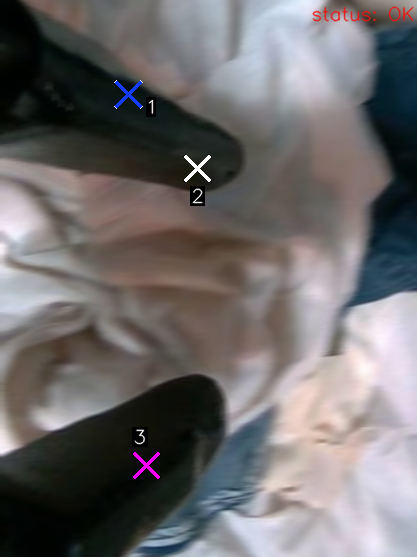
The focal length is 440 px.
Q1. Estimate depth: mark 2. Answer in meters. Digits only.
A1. 0.083

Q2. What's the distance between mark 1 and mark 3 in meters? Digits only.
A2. 0.057

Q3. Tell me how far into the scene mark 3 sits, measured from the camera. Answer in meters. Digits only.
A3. 0.073

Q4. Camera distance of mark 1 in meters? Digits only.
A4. 0.062

